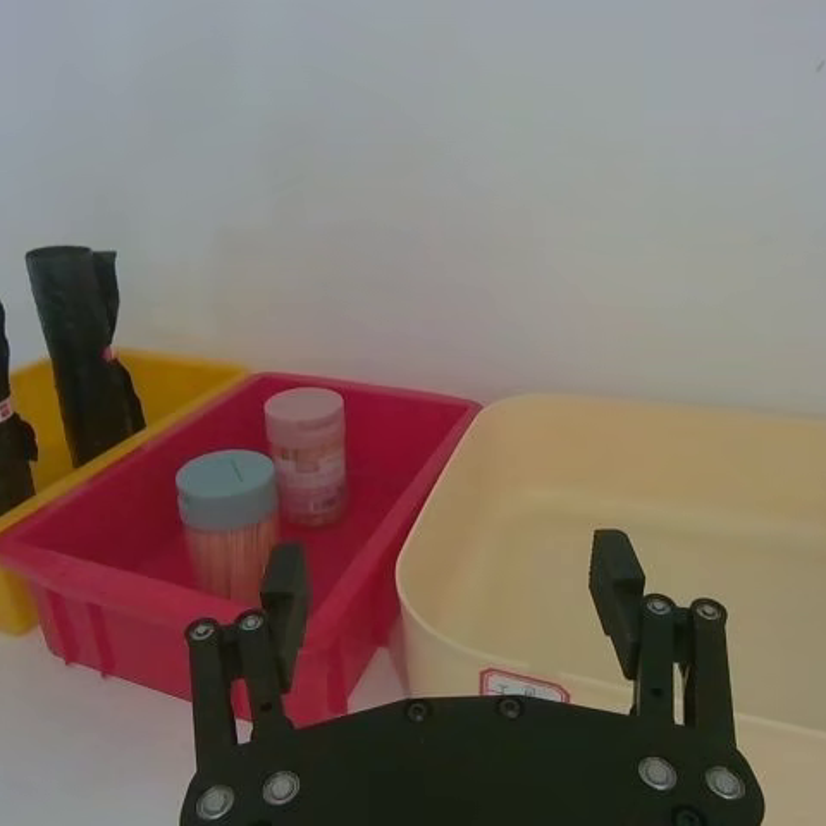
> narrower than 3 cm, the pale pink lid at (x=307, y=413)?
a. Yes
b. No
b. No
